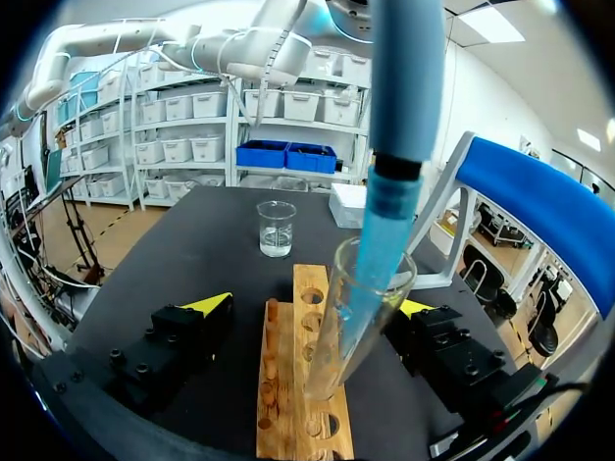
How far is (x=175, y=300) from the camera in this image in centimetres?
24.4

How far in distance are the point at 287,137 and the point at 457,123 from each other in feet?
7.41

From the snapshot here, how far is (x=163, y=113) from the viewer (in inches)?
55.74

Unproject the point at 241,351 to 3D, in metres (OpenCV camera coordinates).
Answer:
(-0.077, 0.143, 0.204)

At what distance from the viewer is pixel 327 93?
1349mm

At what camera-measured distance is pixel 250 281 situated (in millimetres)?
307

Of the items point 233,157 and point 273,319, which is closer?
point 273,319

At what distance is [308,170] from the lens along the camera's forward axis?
1.67 meters

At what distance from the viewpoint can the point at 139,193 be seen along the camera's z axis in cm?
175.2

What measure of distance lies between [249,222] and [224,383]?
0.35 metres

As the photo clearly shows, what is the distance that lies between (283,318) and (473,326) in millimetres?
314

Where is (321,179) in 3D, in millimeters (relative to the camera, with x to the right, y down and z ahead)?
(150, -552, 2213)

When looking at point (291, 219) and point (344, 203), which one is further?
point (344, 203)

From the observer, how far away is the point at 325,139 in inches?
81.98

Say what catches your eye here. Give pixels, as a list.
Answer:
- test tube (339, 348)

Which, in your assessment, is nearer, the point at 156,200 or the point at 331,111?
the point at 331,111

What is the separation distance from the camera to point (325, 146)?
6.763ft

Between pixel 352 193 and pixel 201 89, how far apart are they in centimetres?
217.5
